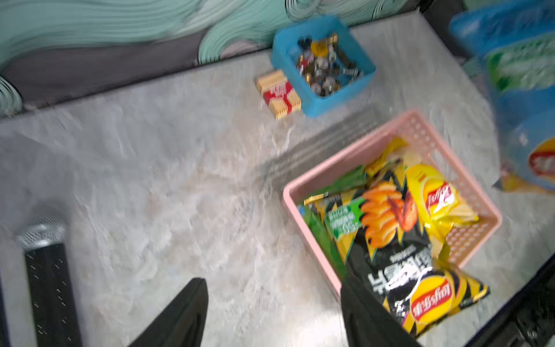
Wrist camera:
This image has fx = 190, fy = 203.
* **axial distance tip to the basket at (467,239):** 8.0 inches.
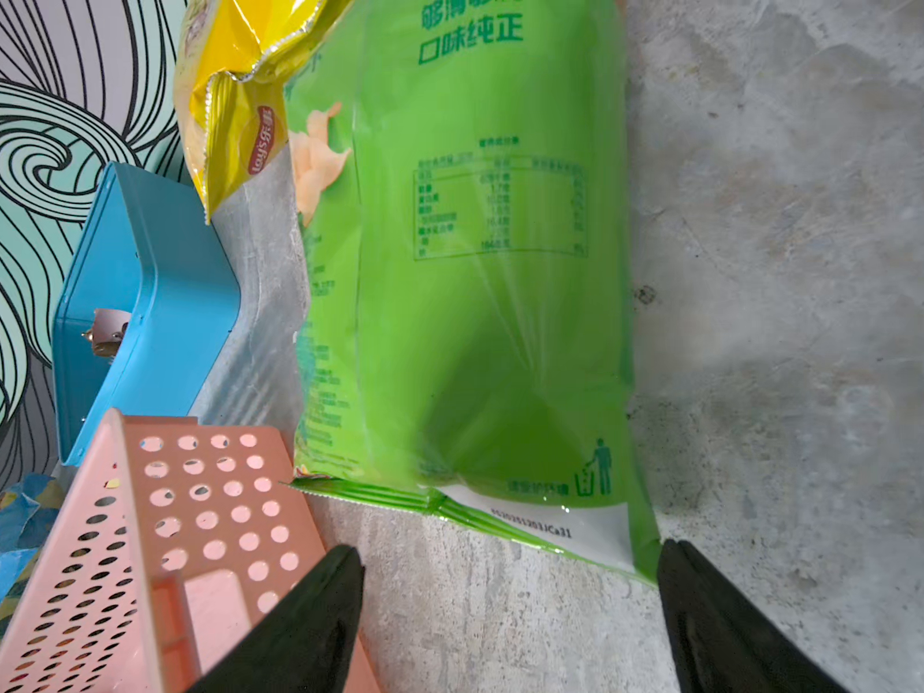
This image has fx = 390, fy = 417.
* **axial distance tip to the green bag at (464,347):** 1.2 inches.
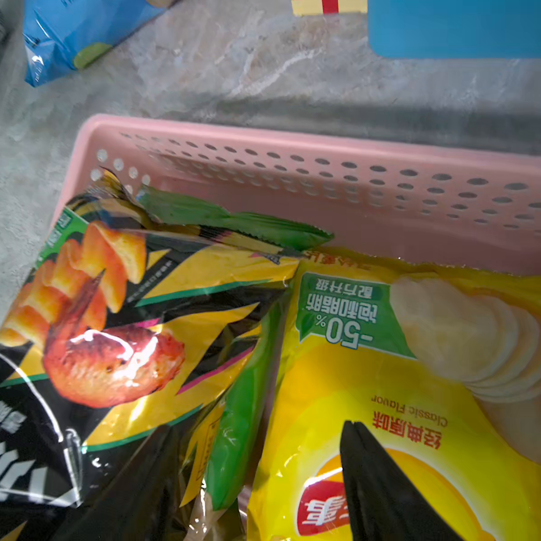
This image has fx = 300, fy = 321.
* **axial distance tip to the yellow bag at (463,429):** 0.9 inches.
